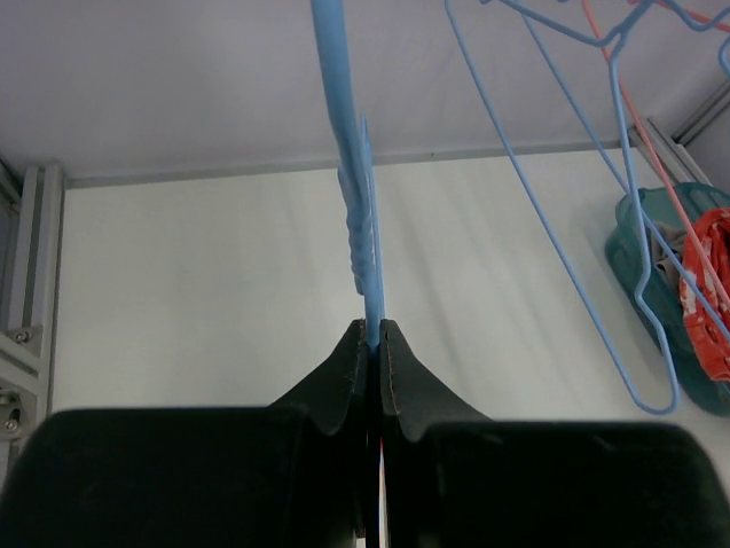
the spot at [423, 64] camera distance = 61 centimetres.
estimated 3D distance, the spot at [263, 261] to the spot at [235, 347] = 12 centimetres.
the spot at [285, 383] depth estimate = 53 centimetres.
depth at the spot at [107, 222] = 59 centimetres.
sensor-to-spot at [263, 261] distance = 60 centimetres.
